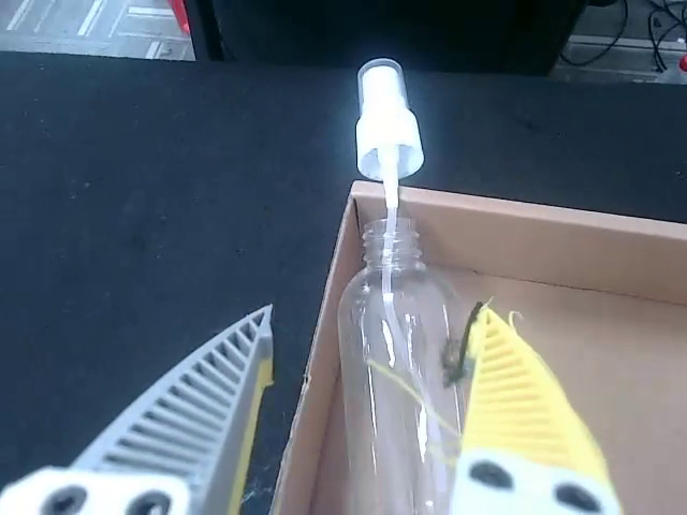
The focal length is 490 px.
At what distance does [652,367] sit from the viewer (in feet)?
0.630

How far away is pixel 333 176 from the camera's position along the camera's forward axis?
0.237m

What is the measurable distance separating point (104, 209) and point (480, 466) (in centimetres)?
22.4

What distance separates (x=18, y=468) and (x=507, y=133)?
0.264 meters

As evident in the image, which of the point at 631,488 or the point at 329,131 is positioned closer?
the point at 631,488

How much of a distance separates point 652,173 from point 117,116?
267 mm

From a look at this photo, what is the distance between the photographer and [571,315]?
20.1 cm

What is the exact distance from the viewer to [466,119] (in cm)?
24.1

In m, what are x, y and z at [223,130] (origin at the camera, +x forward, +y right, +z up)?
(0.255, -0.056, 0.063)

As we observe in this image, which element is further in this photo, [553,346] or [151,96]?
[151,96]

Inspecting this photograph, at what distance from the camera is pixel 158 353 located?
8.46 inches

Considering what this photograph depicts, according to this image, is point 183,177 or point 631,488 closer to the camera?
point 631,488

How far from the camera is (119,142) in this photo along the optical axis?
26.1cm

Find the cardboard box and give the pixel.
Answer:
[537, 220]

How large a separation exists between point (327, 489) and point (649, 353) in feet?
0.449

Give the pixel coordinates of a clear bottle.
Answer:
(403, 354)

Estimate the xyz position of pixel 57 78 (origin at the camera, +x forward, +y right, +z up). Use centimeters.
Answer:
(28.7, -16.0, 10.1)

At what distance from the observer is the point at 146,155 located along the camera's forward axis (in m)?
0.256

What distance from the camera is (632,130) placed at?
0.744 feet
